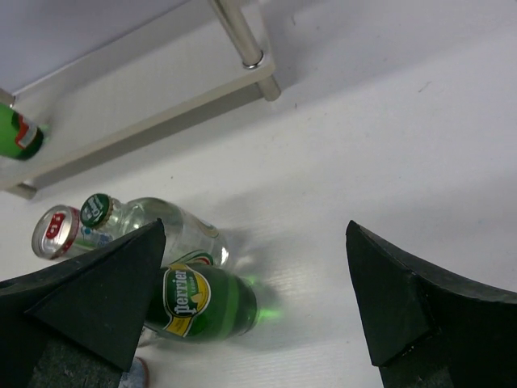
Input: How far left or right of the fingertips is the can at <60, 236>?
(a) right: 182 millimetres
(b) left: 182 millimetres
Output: b
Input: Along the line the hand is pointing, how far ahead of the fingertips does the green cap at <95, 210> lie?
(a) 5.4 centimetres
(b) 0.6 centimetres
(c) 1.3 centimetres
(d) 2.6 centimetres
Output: a
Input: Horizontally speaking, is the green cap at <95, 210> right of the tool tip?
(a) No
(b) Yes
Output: a
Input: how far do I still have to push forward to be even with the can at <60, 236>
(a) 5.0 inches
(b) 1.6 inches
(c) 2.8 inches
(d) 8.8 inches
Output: c
